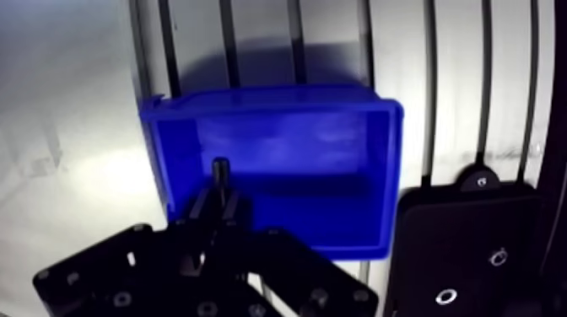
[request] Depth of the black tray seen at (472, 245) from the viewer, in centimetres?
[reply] About 26.5 cm
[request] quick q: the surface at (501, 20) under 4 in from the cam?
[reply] No
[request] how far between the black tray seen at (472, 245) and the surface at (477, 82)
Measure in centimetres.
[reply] About 15.5 cm
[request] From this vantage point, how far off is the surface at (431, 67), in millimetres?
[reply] About 219 mm
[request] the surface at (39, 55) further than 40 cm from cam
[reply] No
